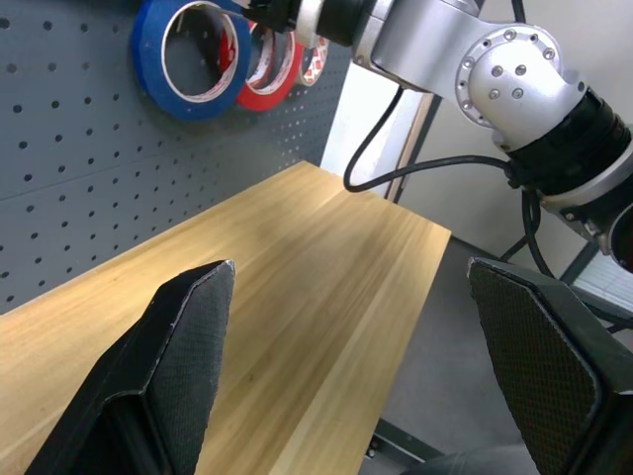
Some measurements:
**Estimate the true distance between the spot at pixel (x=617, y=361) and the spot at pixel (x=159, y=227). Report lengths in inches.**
About 16.5 in

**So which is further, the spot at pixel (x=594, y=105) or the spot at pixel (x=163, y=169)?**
The spot at pixel (x=163, y=169)

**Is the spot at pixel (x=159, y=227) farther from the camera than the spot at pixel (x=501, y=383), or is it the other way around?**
The spot at pixel (x=159, y=227)

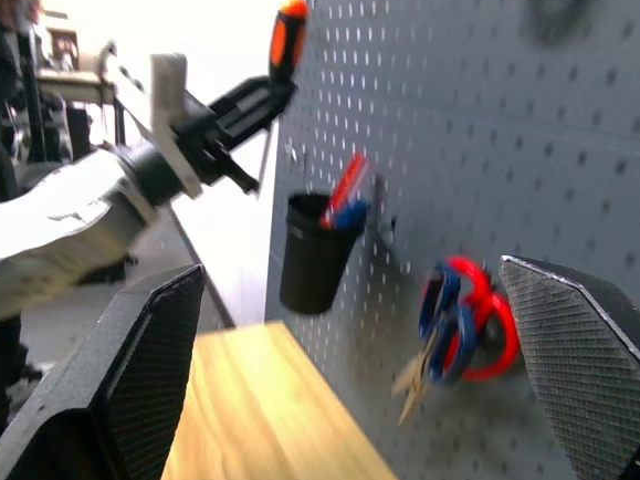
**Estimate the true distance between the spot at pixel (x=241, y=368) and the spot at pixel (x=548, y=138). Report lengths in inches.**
About 19.4 in

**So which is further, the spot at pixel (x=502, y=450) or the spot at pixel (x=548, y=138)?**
The spot at pixel (x=502, y=450)

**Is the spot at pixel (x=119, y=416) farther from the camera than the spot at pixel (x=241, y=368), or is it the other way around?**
The spot at pixel (x=241, y=368)

